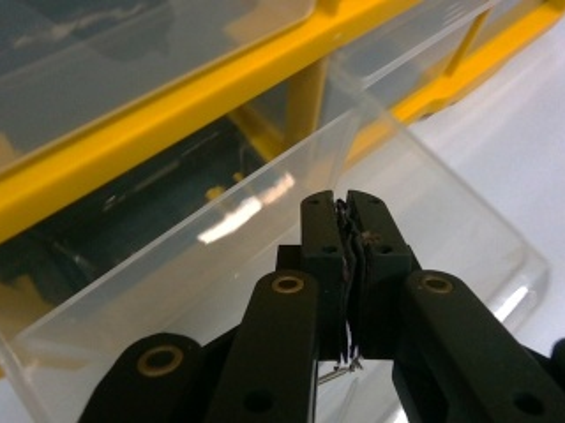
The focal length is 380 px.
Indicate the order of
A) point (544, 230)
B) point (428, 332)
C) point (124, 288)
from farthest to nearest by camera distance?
point (544, 230)
point (124, 288)
point (428, 332)

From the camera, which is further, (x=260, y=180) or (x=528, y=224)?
(x=528, y=224)

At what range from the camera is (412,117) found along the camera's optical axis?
227 millimetres

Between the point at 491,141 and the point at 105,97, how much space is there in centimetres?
23.9

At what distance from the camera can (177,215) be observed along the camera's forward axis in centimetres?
19.7

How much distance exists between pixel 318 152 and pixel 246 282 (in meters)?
0.09

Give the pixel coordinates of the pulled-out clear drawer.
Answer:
(422, 219)

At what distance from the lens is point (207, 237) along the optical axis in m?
0.12

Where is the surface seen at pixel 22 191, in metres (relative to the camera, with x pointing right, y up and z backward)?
(-0.056, 0.004, -0.086)

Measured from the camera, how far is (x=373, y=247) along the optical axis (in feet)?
0.26

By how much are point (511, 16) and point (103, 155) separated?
0.895ft

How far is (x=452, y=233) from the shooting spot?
216mm

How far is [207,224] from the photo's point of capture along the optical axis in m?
0.12

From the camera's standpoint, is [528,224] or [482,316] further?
[528,224]

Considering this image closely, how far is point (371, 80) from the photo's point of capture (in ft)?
0.45

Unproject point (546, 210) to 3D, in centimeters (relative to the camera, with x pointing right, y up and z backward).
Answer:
(16.2, 0.1, -22.5)

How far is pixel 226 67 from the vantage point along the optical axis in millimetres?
103
